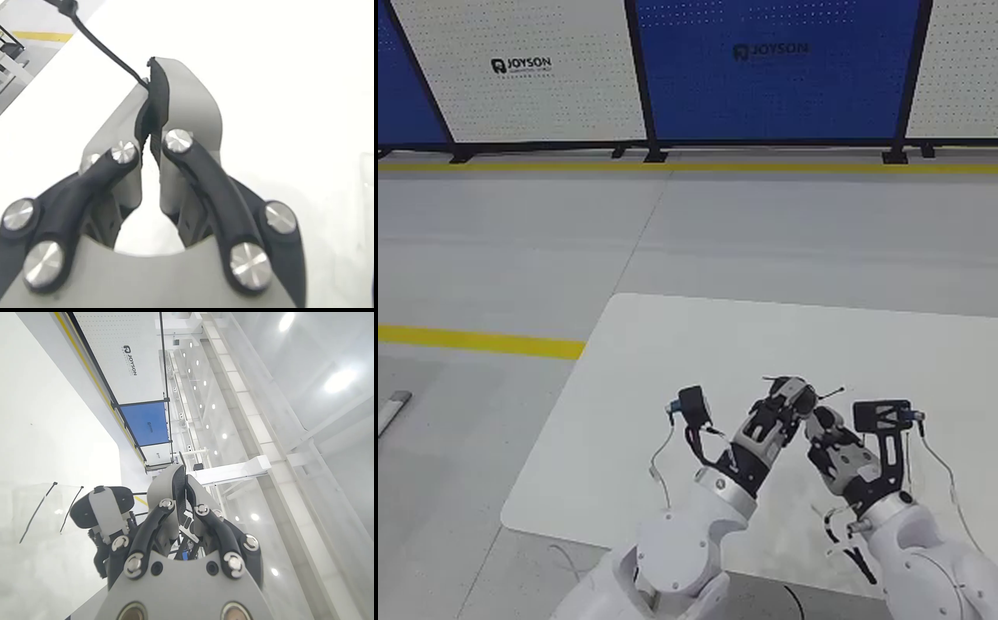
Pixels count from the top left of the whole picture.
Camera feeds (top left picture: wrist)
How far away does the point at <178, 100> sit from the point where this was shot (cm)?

10 centimetres

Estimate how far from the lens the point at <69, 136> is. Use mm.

389 millimetres

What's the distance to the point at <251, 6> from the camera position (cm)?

37 centimetres

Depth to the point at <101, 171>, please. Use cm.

8 centimetres

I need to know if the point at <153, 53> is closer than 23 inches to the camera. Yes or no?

Yes

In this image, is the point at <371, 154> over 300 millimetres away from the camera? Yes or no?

No

